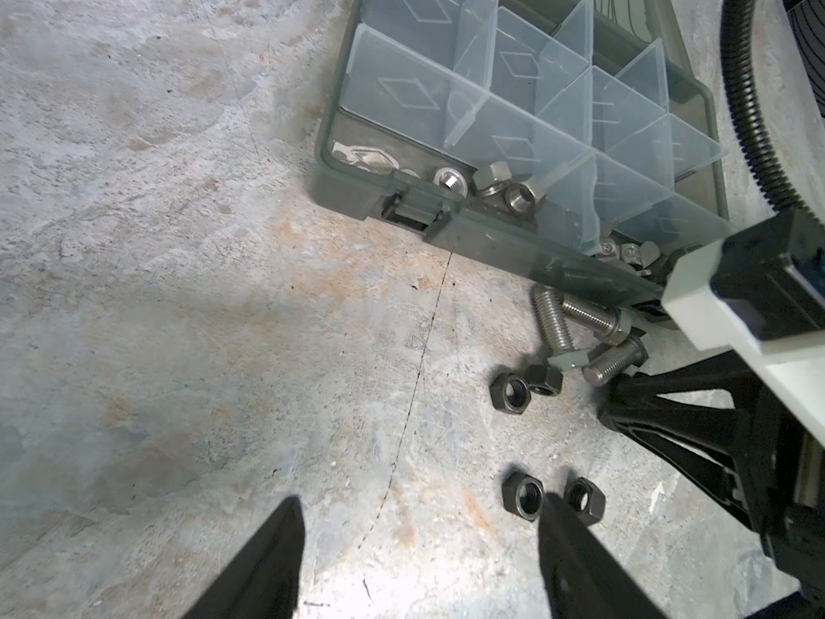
Turned upside down, would this picture show the silver screw seen at (616, 359) on the gripper's right?
=> no
To approach the small black nut seen at (508, 386) from its side facing toward the gripper, should you come in from the left or right, in the camera's view?
=> left
